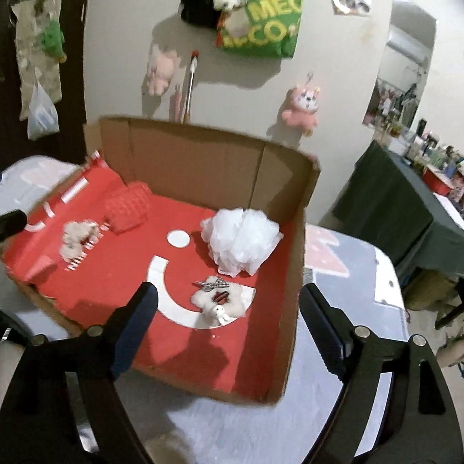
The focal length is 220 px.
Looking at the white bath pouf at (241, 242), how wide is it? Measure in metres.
Roughly 0.089 metres.
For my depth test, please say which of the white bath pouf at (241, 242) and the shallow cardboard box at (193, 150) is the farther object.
The shallow cardboard box.
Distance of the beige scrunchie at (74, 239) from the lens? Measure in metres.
Roughly 0.247 metres.
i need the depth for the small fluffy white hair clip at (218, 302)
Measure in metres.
Roughly 0.237 metres.
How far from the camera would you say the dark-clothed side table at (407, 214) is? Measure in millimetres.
Roughly 573 millimetres.
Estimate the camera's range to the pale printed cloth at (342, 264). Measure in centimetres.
Roughly 31.6 centimetres.
